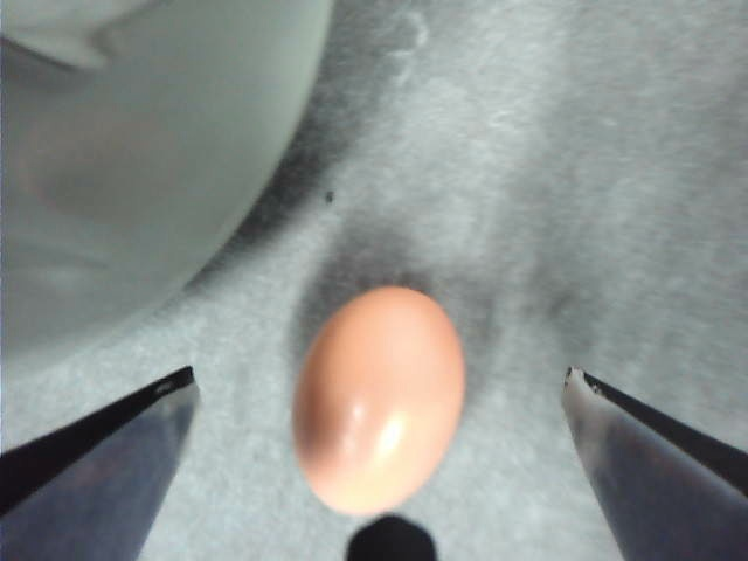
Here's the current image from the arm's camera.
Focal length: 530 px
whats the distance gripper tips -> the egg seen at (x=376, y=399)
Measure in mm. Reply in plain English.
The egg seen at (x=376, y=399) is located 9 mm from the end effector's fingertips.
